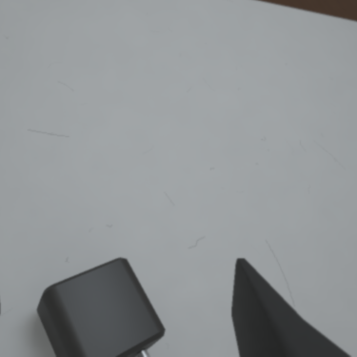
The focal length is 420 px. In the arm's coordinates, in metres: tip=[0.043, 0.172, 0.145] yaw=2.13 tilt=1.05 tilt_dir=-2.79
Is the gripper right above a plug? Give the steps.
Plug: pixel (100, 313)
Spot straight below the gripper: (76, 342)
Gap right in the image ≈ 0.008 m
Gap up in the image ≈ 0.010 m
Image right, in the arm's axes = (cos(yaw), sin(yaw)) = (cos(2.13), sin(2.13)) = (-0.531, 0.848)
Image up, in the arm's axes = (-sin(yaw), cos(yaw)) = (-0.848, -0.531)
Move = gap right × image right + gap up × image up = 0.008 × (-0.531, 0.848) + 0.010 × (-0.848, -0.531) = (-0.013, 0.001) m
Goal = tip + move = (0.043, 0.172) + (-0.013, 0.001) = (0.030, 0.173) m
Length of the move = √((-0.013)² + 0.001²) = 0.013 m
Lined up (within 0.02 m)? 0.013 < 0.02, so yes
